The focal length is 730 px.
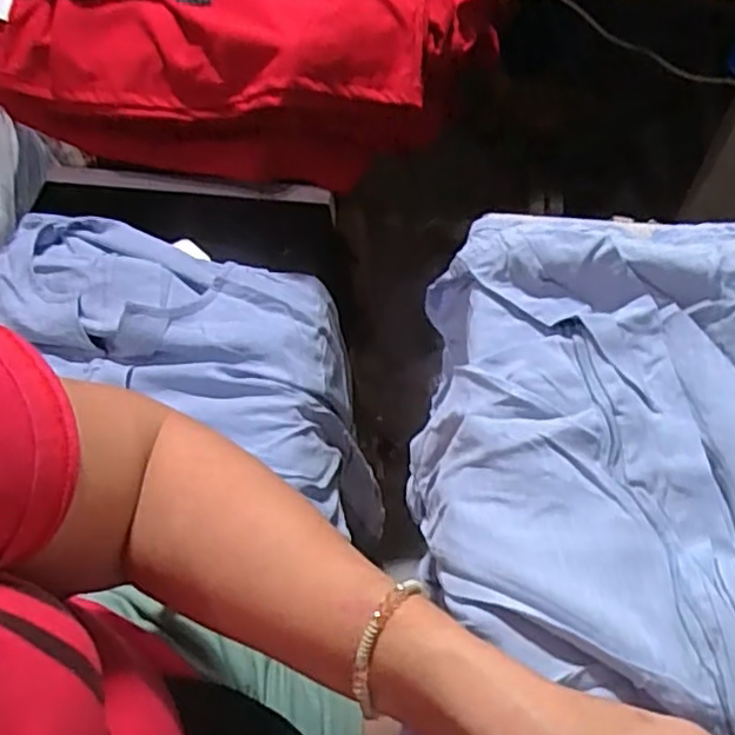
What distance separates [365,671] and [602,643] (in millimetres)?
99

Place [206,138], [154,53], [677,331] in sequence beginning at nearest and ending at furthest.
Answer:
[677,331] → [154,53] → [206,138]

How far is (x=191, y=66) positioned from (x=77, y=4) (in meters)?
0.135

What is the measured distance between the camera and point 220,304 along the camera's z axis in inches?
28.42

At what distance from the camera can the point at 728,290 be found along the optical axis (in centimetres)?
36.6

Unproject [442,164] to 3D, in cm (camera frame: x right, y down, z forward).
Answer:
(14.2, -38.1, 135.6)

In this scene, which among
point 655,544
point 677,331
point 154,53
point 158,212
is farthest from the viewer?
point 158,212

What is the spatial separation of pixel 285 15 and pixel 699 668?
24.68 inches

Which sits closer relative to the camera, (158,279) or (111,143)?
(158,279)

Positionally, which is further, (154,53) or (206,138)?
(206,138)

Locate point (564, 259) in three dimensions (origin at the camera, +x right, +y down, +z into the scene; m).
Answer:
(0.109, -0.059, 0.397)

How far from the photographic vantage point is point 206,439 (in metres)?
0.362

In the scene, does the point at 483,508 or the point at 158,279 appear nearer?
the point at 483,508

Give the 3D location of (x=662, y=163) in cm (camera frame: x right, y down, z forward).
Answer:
(51.2, -35.4, 124.0)

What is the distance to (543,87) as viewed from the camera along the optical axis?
115.8 cm

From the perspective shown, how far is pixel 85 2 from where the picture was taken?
0.726 meters

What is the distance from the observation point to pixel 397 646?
0.289 metres

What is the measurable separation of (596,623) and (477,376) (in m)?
0.137

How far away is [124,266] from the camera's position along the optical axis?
72.0 centimetres

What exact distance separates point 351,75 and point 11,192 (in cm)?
73.2

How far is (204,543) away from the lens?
0.328 metres

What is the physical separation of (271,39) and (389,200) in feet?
2.436

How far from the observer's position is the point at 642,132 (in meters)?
1.199
